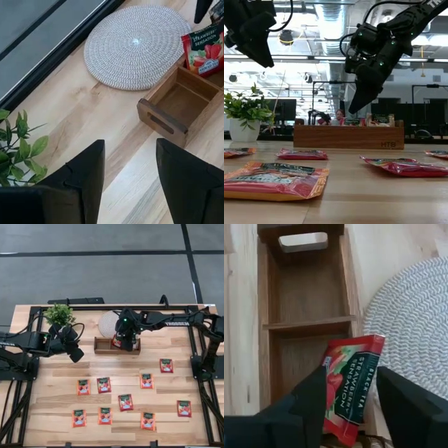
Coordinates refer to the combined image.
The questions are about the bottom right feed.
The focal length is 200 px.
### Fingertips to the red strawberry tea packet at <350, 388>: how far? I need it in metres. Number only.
0.02

